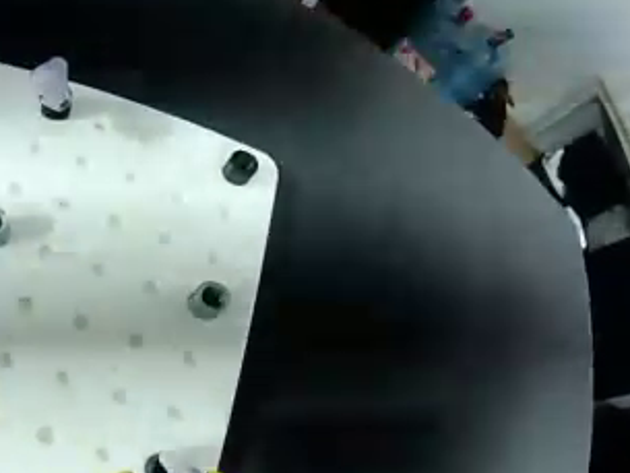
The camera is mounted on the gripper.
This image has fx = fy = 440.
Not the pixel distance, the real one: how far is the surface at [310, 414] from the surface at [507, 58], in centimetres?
224.4 cm
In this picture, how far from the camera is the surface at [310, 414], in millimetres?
169 mm
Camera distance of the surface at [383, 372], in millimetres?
199 mm
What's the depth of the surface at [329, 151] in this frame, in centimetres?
23.9 cm
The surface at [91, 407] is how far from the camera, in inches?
4.6 in
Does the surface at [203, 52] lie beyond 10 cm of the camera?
Yes
